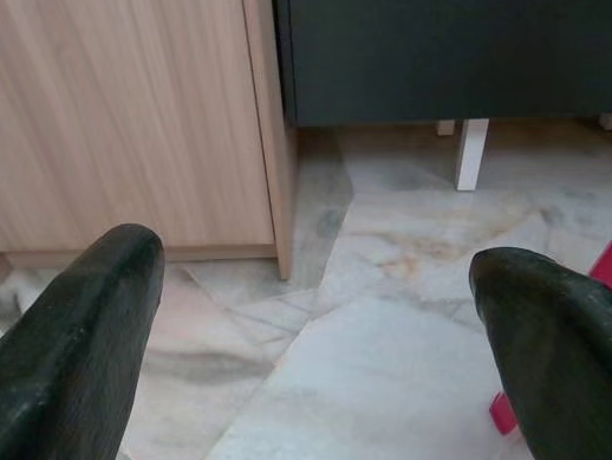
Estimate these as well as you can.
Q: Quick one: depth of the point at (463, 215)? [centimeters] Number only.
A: 97.6
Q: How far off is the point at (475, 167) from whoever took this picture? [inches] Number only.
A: 39.0
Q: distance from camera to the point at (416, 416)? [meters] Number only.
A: 0.652
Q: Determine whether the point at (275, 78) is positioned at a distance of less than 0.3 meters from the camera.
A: nope
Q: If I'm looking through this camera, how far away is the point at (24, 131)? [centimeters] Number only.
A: 66.7
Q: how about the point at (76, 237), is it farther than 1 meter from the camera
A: nope
